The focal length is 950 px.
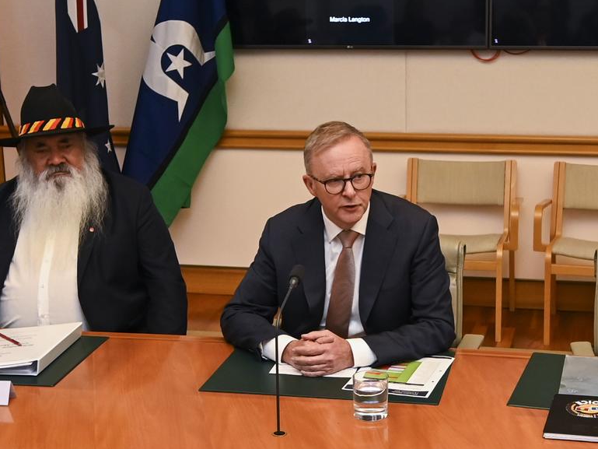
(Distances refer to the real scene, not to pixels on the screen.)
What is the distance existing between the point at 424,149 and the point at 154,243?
245 cm

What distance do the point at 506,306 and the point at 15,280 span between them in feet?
10.3

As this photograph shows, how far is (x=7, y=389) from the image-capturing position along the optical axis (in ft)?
8.20

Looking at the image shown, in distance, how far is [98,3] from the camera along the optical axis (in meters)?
5.80

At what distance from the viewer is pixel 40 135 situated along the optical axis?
3.40 m

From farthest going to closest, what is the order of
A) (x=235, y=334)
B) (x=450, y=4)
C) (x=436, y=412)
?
(x=450, y=4) > (x=235, y=334) > (x=436, y=412)

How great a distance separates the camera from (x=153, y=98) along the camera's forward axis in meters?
5.56

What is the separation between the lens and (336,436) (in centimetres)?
222

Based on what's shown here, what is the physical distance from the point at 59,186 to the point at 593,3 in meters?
3.12

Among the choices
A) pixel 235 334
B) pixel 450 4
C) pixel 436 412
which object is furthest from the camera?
pixel 450 4

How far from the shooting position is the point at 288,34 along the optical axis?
18.1 feet

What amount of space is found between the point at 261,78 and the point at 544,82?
164cm

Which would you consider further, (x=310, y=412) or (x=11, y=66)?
(x=11, y=66)

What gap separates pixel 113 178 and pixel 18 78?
2.79m

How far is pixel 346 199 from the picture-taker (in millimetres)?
2841

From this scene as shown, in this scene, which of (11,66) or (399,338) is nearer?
(399,338)

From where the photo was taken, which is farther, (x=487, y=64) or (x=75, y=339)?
(x=487, y=64)

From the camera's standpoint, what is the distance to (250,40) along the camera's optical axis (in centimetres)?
558

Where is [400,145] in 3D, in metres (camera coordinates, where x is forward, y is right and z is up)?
(5.55, 0.60, 0.46)

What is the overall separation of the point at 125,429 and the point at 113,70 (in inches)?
153

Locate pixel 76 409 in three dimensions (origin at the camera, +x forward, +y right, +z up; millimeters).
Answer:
(2454, -568, -473)

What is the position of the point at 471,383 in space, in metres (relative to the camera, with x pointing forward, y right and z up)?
(2.51, 0.46, -0.42)

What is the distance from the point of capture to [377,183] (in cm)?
561
